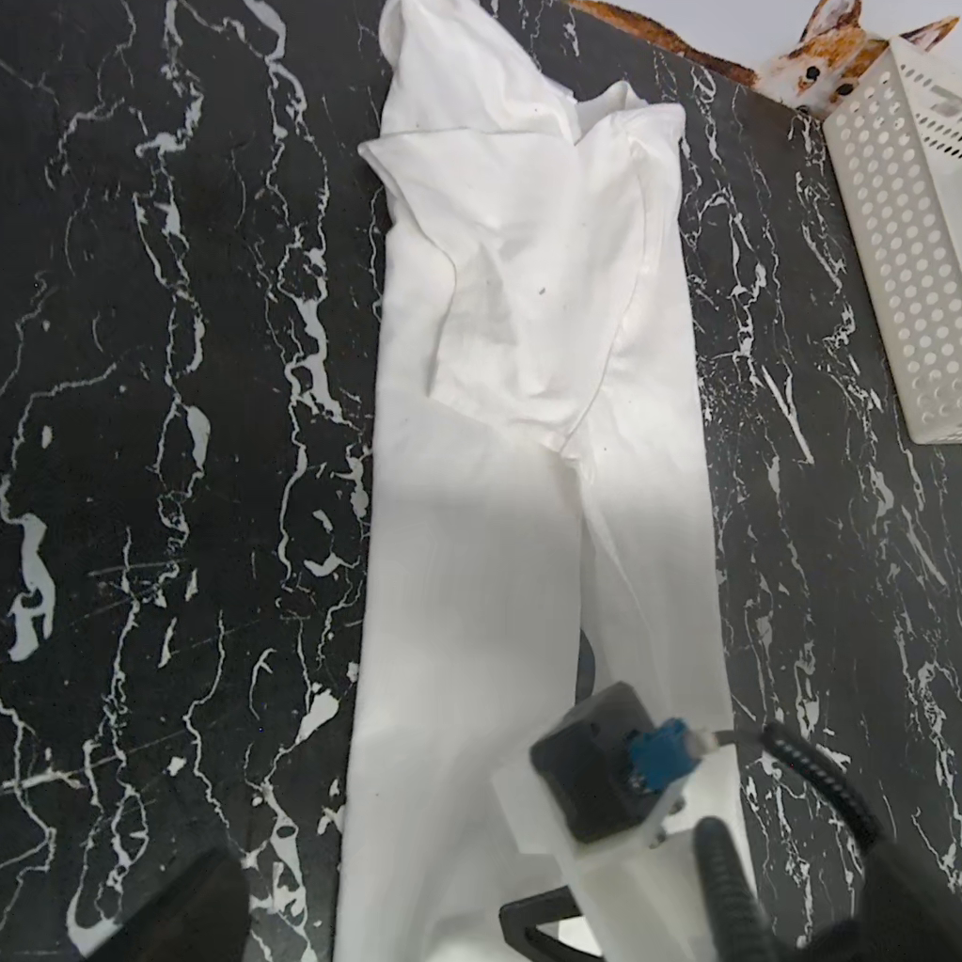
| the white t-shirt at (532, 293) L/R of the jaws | Left. |
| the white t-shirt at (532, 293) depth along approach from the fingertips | 342 millimetres. |
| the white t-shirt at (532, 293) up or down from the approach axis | Up. |
